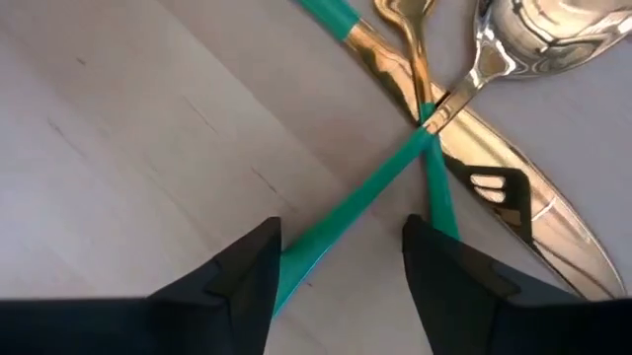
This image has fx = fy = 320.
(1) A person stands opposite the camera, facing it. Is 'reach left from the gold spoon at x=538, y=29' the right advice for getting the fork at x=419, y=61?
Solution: No.
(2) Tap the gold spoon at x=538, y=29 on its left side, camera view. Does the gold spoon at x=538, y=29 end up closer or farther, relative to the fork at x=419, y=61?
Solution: Farther.
